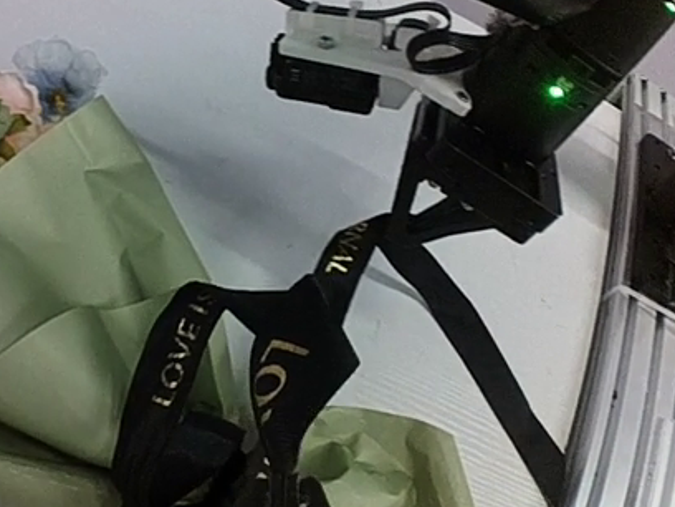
Estimate how far from the lens point (429, 481) is.
[A] 0.120 meters
[B] 0.256 meters
B
what is distance of point (387, 67) to the camera
[A] 0.230 meters
[B] 0.376 meters
A
How much distance separates the camera from point (422, 204)?
[A] 0.252 meters
[B] 0.405 meters
[C] 0.156 meters
B
What depth would a depth sensor at the camera report for point (379, 469)?
[A] 0.173 meters
[B] 0.262 meters
[C] 0.114 meters
B
Point (157, 186) closer than point (290, 163)?
[A] No
[B] Yes
B
